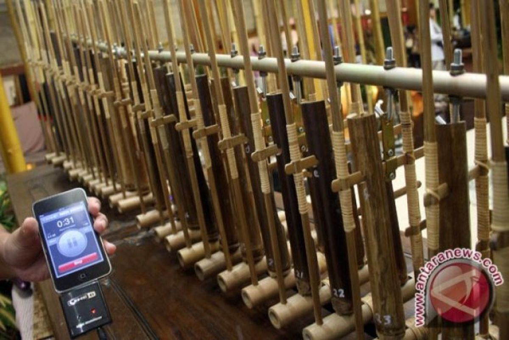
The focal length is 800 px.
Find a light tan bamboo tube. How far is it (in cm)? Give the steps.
Position in the image: (305, 304)
Edge pixels: (270, 319), (368, 275)
Apparent span = √((368 − 270)² + (319 − 275)²) = 107 px
Real span ≈ 13.4 cm
Distance = focal length × real span ÷ apparent span = 800 × 13.4 ÷ 107 = 100.2 cm
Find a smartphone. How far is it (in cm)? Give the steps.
Position in the image: (71, 240)
Edge pixels: (57, 194), (83, 284)
Apparent span = √((83 − 57)² + (284 − 194)²) = 94 px
Real span ≈ 11.2 cm
Distance = focal length × real span ÷ apparent span = 800 × 11.2 ÷ 94 = 95.3 cm
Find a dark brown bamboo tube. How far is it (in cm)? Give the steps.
Position in the image: (328, 206)
Edge pixels: (312, 102), (344, 313)
Apparent span = √((344 − 312)² + (313 − 102)²) = 213 px
Real span ≈ 24.5 cm
Distance = focal length × real span ÷ apparent span = 800 × 24.5 ÷ 213 = 92.0 cm
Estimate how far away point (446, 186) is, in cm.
78.9
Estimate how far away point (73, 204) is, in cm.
98.6
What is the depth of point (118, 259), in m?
1.316
